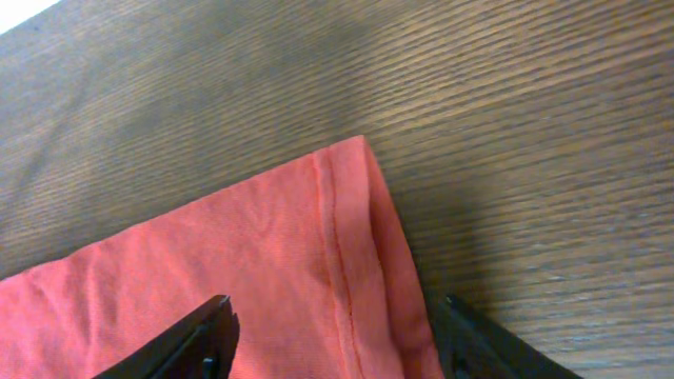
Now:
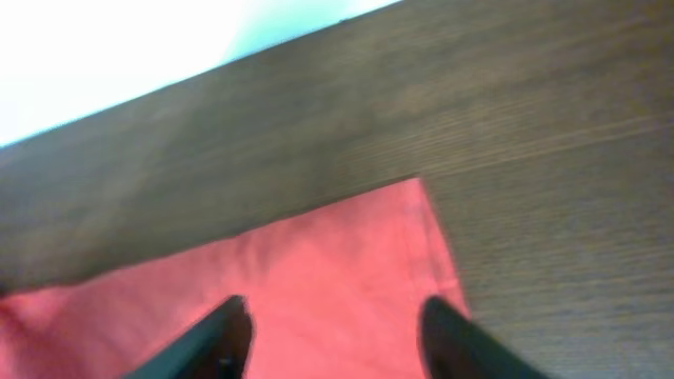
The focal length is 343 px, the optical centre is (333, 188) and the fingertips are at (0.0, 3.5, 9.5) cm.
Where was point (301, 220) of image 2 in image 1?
[165, 222]
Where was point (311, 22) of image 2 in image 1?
out of view
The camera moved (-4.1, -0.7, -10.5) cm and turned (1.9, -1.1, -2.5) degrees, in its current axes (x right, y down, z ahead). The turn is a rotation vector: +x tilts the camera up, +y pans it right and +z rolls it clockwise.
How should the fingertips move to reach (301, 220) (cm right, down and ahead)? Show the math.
Same point in image 1: (165, 222)
Lens distortion: small
Corrected for the turn = (165, 222) rotated by (-1.9, 1.1, 2.5) degrees = (171, 226)
Shift in x = 171 − 301 = -130 px
Pixels from centre = 171 − 333 = -162 px
Depth = (focal length × move right − pixels from centre × move ahead) / shift = (343 × (-4.1) − (-162) × (-10.5)) / (-130) = (-1406.3 − 1701) / (-130) = -3107.3 / (-130) = 23.9 cm
Right of the camera = (x − centre x) × depth / focal length = (301 − 333) × 23.9 / 343 = -2.2 cm
Down from the camera = (y − centre y) × depth / focal length = (220 − 188) × 23.9 / 343 = 2.2 cm
Offset = (right, down, depth) − fingertips = (-2.2, 2.2, 23.9) − (0.0, 3.5, 9.5) = (-2.2, -1.3, 14.4) cm
Between the fingers? no
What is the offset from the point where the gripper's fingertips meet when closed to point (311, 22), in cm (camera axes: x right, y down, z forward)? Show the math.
Same point in image 1: out of view, so can't triangulate
Estimated depth ≈ 27.5 cm
Right of the camera = (x − centre x) × depth / focal length = (311 − 333) × 27.5 / 343 = -1.8 cm
Down from the camera = (y − centre y) × depth / focal length = (22 − 188) × 27.5 / 343 = -13.3 cm
Offset = (right, down, depth) − fingertips = (-1.8, -13.3, 27.5) − (0.0, 3.5, 9.5) = (-1.8, -16.8, 18.0) cm
Between the fingers? no
